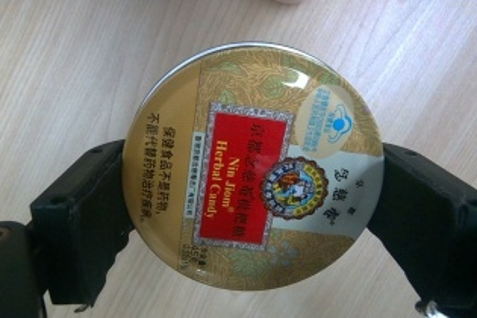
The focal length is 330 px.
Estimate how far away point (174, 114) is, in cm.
8.2
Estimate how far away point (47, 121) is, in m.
0.217
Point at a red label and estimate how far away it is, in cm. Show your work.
Location: (247, 138)
Edges: (232, 240), (251, 116)
Size in pixels = √((251 - 232)² + (240 - 116)²) = 125 px
Actual size ≈ 3.4 cm
Depth = focal length × actual size / size in pixels = 330 × 3.4 / 125 = 9.0 cm
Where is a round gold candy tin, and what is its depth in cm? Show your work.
Location: (252, 170)
Edges: (123, 167), (382, 167)
Size in pixels = 382 - 123 = 259 px
Actual size ≈ 6.9 cm
Depth = focal length × actual size / size in pixels = 330 × 6.9 / 259 = 8.8 cm
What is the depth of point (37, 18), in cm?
20.7
